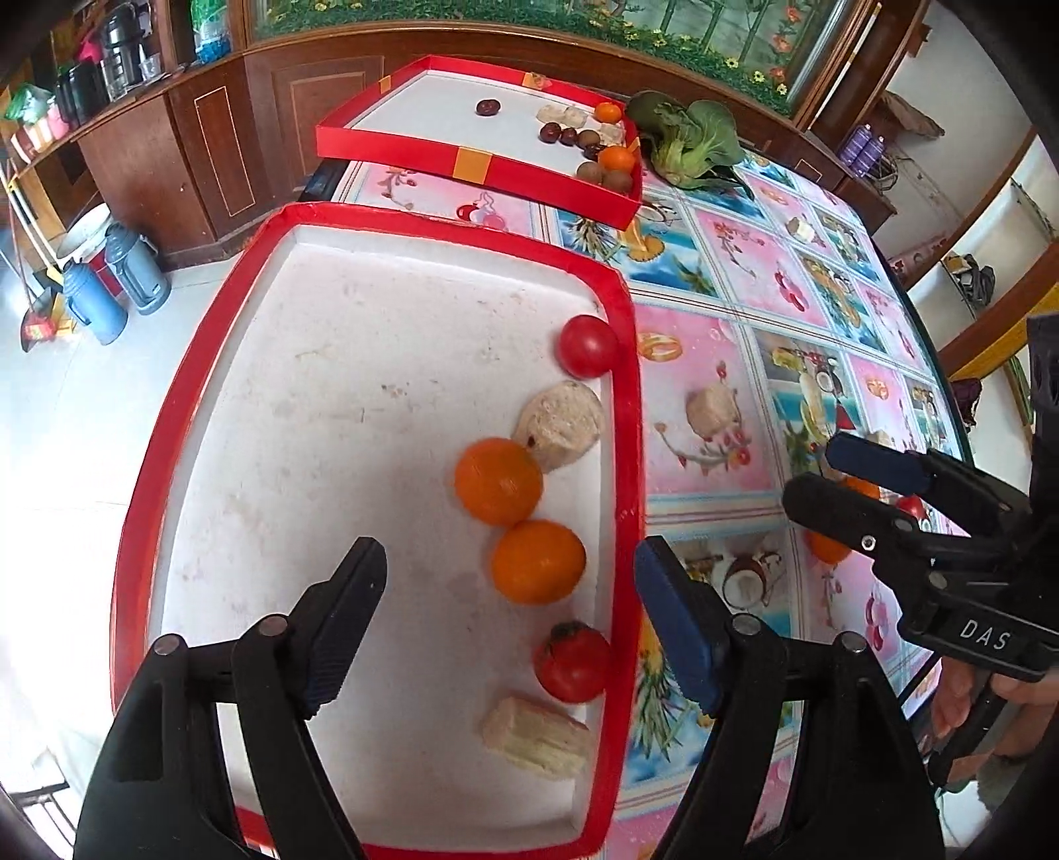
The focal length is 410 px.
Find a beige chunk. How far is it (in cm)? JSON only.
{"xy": [560, 422], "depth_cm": 16.7}
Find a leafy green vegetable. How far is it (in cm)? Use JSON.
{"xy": [693, 141], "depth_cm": 28.5}
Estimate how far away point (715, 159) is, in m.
0.300
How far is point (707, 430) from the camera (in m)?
0.210
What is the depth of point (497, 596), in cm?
15.9
